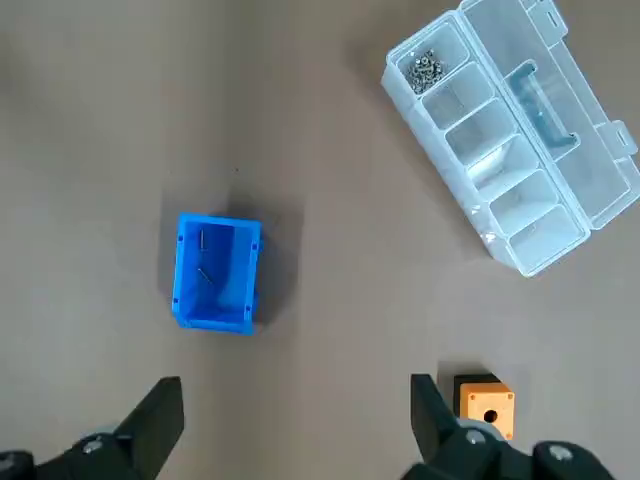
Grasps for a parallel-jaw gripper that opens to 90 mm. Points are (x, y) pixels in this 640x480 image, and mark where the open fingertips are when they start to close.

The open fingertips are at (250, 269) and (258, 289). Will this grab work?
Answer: No

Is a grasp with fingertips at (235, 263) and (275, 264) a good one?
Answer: Yes

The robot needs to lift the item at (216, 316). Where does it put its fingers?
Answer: [[243, 278], [265, 280]]

